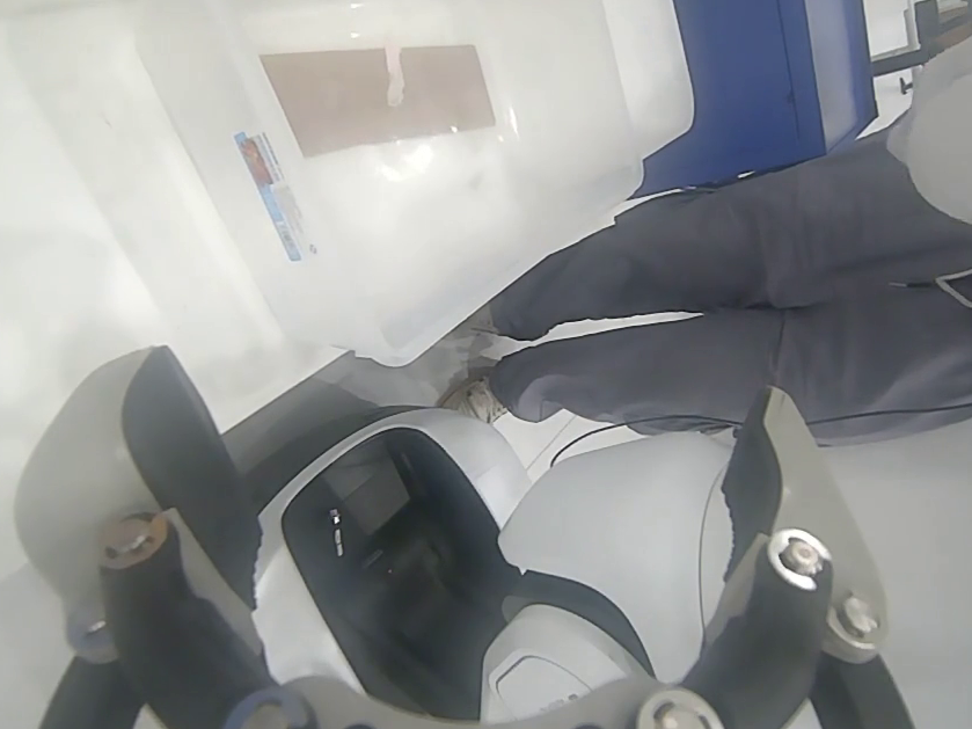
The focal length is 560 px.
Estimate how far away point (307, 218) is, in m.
0.225
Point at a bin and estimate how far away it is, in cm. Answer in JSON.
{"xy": [228, 140], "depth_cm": 24.8}
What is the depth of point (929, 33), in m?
2.426
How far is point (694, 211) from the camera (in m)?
0.855
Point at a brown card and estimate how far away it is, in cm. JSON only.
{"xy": [377, 99], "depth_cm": 36.9}
